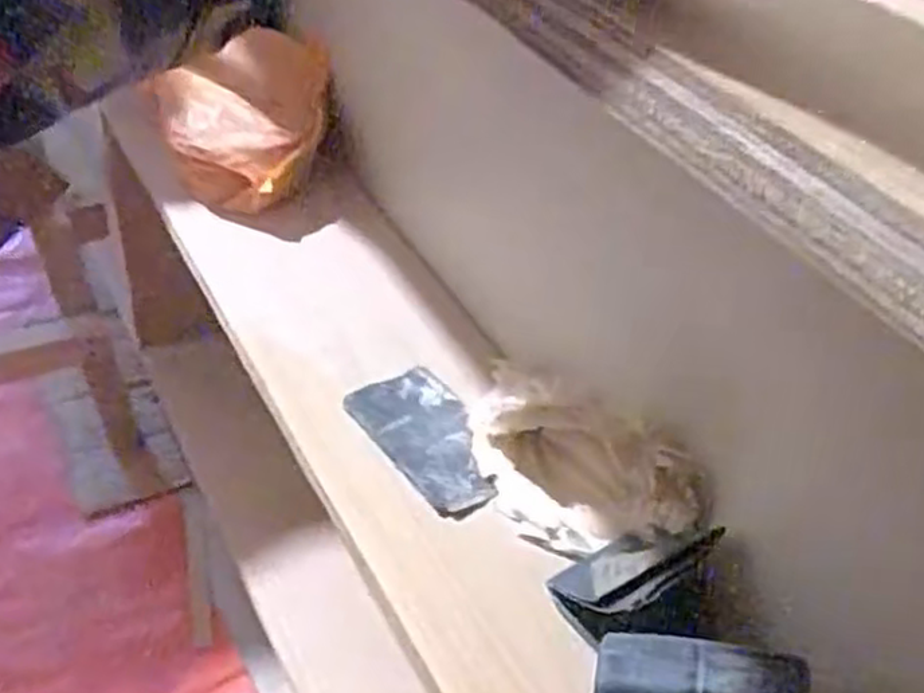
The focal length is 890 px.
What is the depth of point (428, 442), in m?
0.58
